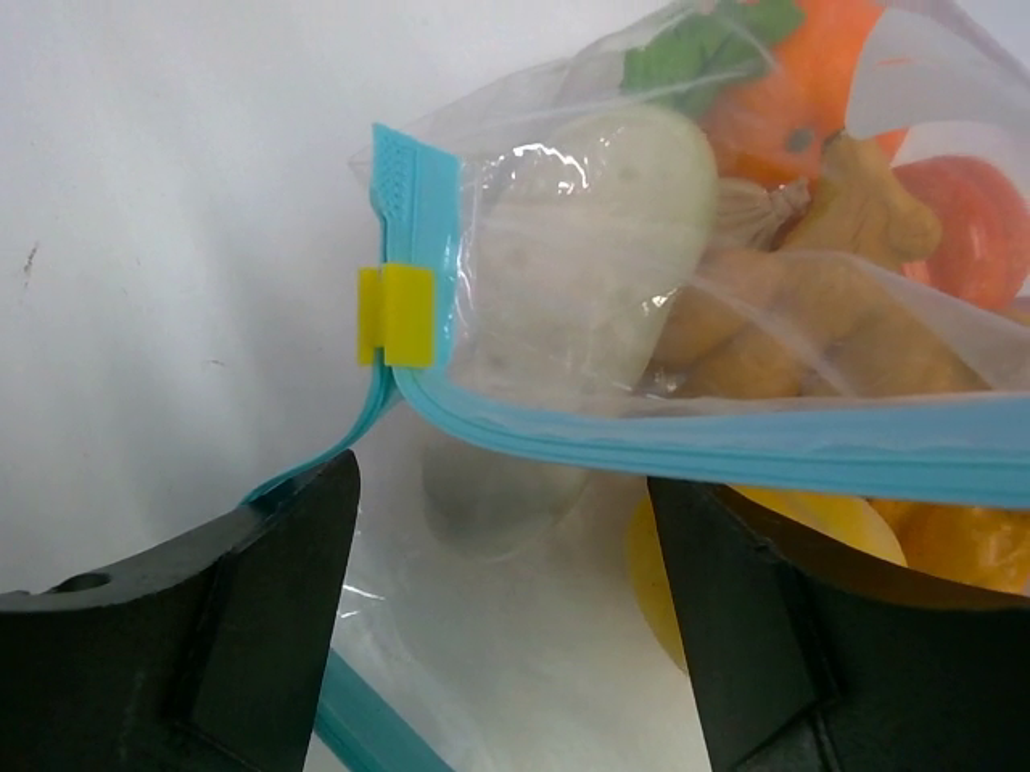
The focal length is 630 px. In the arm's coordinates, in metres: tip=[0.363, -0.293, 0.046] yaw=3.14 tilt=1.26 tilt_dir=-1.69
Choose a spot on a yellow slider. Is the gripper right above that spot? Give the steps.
Yellow slider: at (395, 314)
Going straight down, the gripper lands at: (469, 499)
Error right in the picture ≈ -0.037 m
Error up in the picture ≈ 0.008 m
Picture right, in the arm's axes = (cos(yaw), sin(yaw)) = (cos(3.14), sin(3.14)) = (-1.000, 0.002)
Picture up, in the arm's axes = (-sin(yaw), cos(yaw)) = (-0.002, -1.000)
Move = error right · picture right + error up · picture up = -0.037 · (-1.000, 0.002) + 0.008 · (-0.002, -1.000) = (0.037, -0.008) m
Target = tip + move = (0.363, -0.293) + (0.037, -0.008) = (0.400, -0.301) m
Distance to move = √(0.037² + (-0.008)²) = 0.038 m
Lined up (within 0.02 m)? 0.038 ≥ 0.02, so no
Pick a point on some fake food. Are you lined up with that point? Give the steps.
Fake food: at (604, 209)
Going straight down, the gripper lands at: (469, 499)
Error right in the picture ≈ 0.028 m
Error up in the picture ≈ 0.081 m
Picture right, in the arm's axes = (cos(yaw), sin(yaw)) = (cos(3.14), sin(3.14)) = (-1.000, 0.002)
Picture up, in the arm's axes = (-sin(yaw), cos(yaw)) = (-0.002, -1.000)
Move = error right · picture right + error up · picture up = 0.028 · (-1.000, 0.002) + 0.081 · (-0.002, -1.000) = (-0.028, -0.081) m
Target = tip + move = (0.363, -0.293) + (-0.028, -0.081) = (0.335, -0.374) m
Distance to move = √((-0.028)² + (-0.081)²) = 0.086 m
Lined up (within 0.02 m)? 0.086 ≥ 0.02, so no
